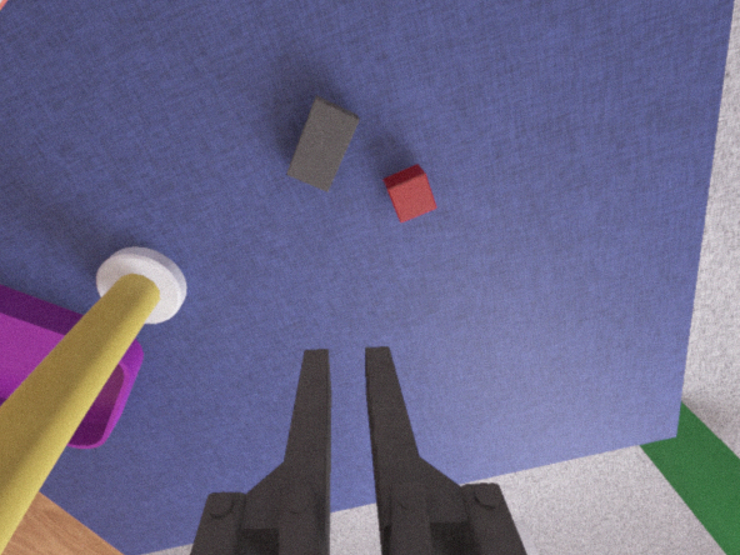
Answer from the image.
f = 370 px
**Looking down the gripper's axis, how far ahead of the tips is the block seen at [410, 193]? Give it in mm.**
244 millimeters

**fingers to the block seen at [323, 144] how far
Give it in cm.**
24.8 centimeters

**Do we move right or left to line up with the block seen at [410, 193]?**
right

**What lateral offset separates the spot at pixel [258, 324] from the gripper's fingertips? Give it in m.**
0.099 meters left

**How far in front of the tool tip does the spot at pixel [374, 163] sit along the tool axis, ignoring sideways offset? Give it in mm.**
280 millimeters

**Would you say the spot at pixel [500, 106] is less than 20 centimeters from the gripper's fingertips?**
no

